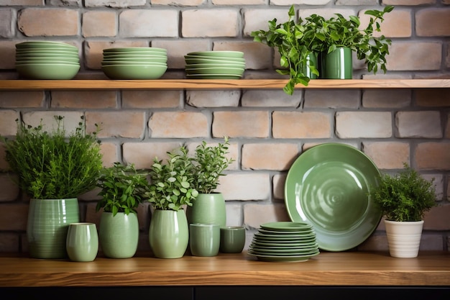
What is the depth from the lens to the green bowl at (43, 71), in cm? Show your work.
Edge pixels: (17, 71), (78, 71)
Actual span across the view ≈ 18.9 cm
Apparent span = 78 - 17 = 61 px
Focal length ≈ 1020 px
Distance from the camera = focal length · actual span / apparent span = 1020 · 18.9 / 61 = 316.0 cm
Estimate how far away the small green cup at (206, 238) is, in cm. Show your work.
Edge pixels: (204, 224), (204, 256)
Actual span across the view ≈ 10.1 cm
Apparent span = 256 - 224 = 32 px
Distance from the camera = focal length · actual span / apparent span = 1020 · 10.1 / 32 = 321.9 cm
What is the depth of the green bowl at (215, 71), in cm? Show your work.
Edge pixels: (185, 71), (243, 71)
Actual span across the view ≈ 18.2 cm
Apparent span = 243 - 185 = 58 px
Distance from the camera = focal length · actual span / apparent span = 1020 · 18.2 / 58 = 320.1 cm
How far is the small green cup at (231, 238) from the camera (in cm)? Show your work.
Edge pixels: (232, 226), (232, 253)
Actual span across the view ≈ 8.5 cm
Apparent span = 253 - 226 = 27 px
Distance from the camera = focal length · actual span / apparent span = 1020 · 8.5 / 27 = 321.1 cm
